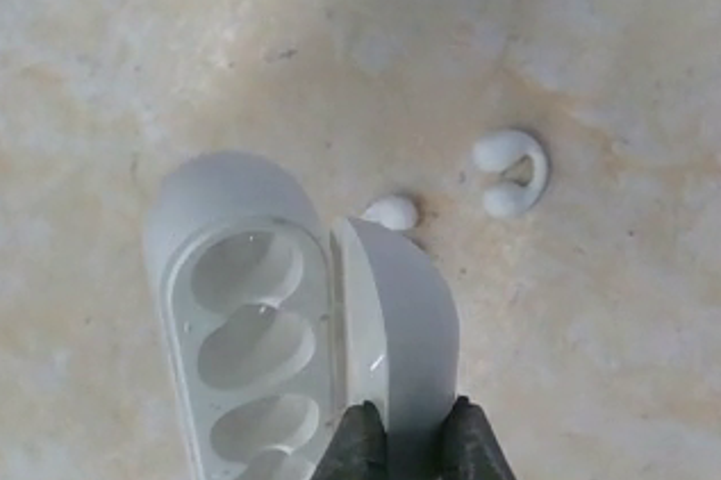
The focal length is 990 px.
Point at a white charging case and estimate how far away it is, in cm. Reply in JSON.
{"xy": [310, 326], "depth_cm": 14.1}
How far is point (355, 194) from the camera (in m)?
0.33
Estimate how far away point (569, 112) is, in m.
0.31
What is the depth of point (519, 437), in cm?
32.9
